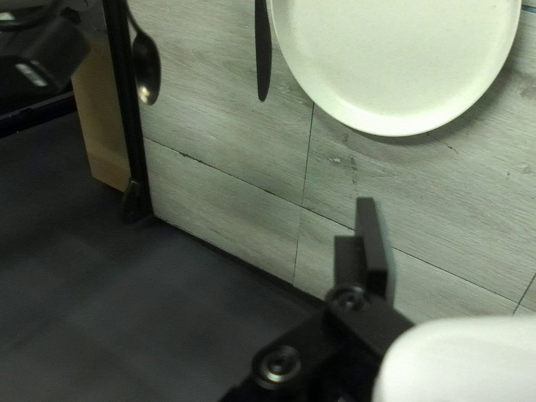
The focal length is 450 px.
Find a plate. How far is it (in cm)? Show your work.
Position in the image: (396, 55)
Endpoints: (287, 64), (502, 64)
Size in pixels = 502 − 287 = 215 px
Physical size ≈ 23.0 cm
Distance from the camera = focal length × physical size / size in pixels = 450 × 23.0 / 215 = 48.1 cm
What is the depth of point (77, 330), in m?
0.687
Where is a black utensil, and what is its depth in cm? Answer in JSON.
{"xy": [260, 60], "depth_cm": 55.3}
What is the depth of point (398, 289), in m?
0.635
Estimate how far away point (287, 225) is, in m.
0.682
